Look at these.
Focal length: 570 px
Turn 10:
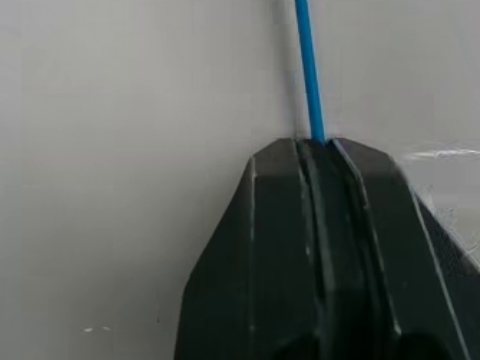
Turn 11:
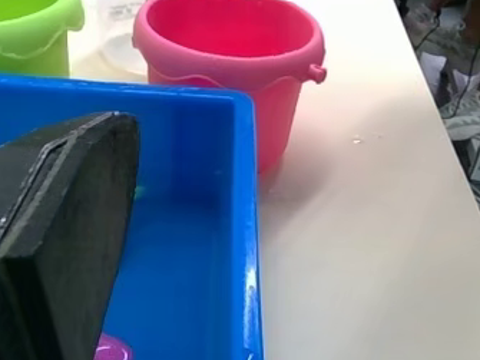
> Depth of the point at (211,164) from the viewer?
About 0.322 metres.
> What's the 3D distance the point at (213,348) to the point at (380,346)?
About 0.084 metres.
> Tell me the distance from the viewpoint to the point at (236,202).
About 0.238 metres.
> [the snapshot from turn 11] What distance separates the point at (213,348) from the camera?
About 0.250 metres.
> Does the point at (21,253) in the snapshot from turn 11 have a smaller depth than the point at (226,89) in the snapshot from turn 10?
Yes.
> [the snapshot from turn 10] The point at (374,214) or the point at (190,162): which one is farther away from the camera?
The point at (190,162).
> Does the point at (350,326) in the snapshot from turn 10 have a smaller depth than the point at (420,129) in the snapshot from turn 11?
Yes.
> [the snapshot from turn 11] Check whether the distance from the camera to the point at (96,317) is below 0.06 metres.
No.
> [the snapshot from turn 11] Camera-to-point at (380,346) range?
About 0.273 metres.
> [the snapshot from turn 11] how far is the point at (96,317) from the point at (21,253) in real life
About 0.022 metres.
